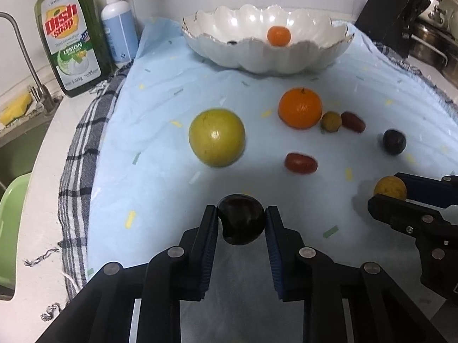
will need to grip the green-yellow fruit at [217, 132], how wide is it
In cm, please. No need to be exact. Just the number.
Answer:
5
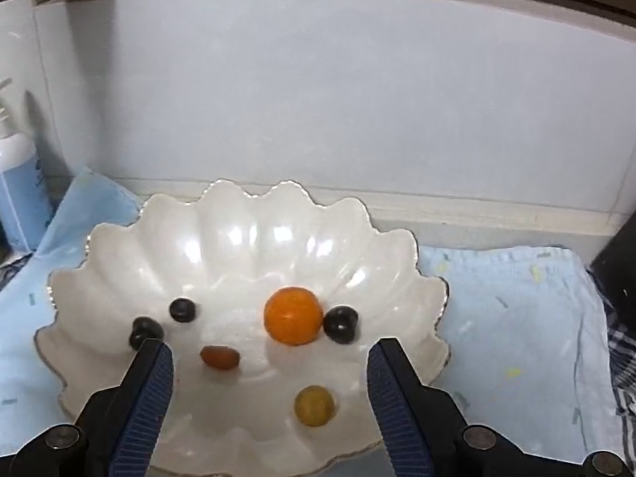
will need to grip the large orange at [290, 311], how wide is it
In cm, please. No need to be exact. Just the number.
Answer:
4
